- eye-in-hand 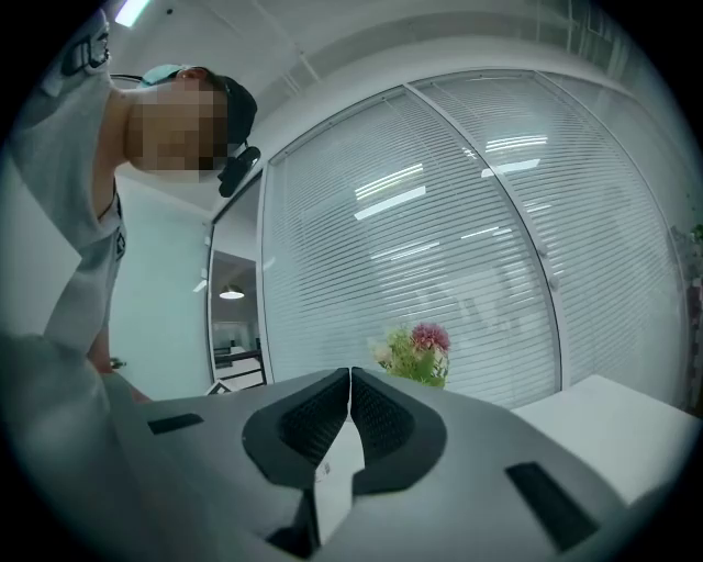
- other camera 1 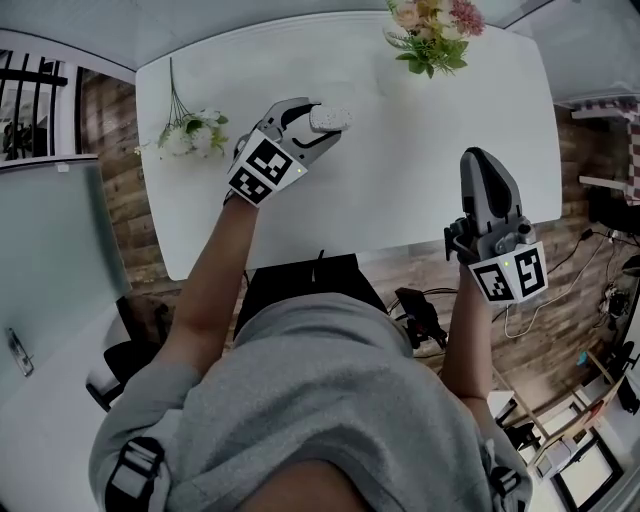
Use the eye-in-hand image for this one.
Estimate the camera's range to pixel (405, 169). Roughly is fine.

56 cm

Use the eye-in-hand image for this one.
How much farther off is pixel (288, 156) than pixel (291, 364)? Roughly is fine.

28 cm

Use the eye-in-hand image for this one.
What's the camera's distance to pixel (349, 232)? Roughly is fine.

62 cm

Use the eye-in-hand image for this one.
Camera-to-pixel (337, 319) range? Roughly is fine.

59 cm

